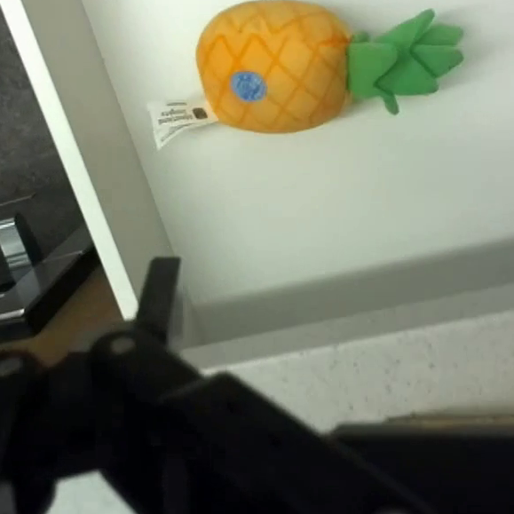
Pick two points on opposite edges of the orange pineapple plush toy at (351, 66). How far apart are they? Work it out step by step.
Physical size ≈ 16.1 cm
Opposite edges: (198, 66), (455, 66)
Size in the image = 455 − 198 = 257 px
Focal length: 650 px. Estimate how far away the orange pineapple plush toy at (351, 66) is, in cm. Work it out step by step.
Depth = focal length × physical size ÷ size in the image = 650 × 16.1 ÷ 257 = 40.7 cm
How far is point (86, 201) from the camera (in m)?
0.40
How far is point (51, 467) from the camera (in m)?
0.11
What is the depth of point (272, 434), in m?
0.09
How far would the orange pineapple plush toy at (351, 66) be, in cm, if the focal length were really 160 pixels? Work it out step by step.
Depth = focal length × physical size ÷ size in the image = 160 × 16.1 ÷ 257 = 10.0 cm
